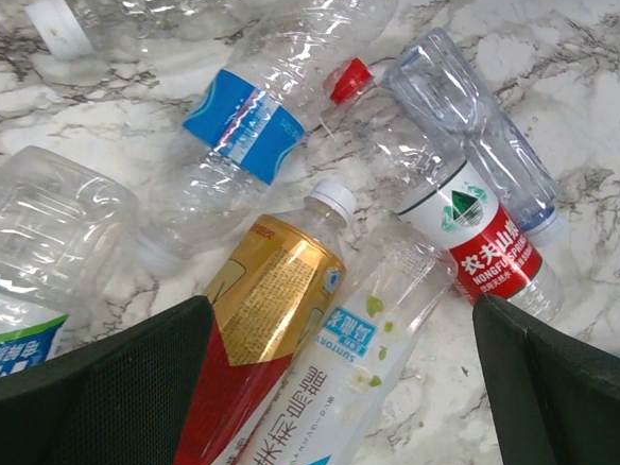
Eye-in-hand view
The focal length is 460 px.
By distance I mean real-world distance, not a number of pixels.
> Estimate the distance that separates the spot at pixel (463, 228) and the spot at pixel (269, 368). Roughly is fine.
15 centimeters
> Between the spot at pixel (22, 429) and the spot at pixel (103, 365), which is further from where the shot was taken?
the spot at pixel (103, 365)
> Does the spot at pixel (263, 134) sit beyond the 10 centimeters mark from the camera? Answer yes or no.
yes
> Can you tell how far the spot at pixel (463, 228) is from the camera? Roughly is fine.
29 centimeters
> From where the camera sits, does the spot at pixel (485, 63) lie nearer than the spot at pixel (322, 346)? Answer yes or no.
no
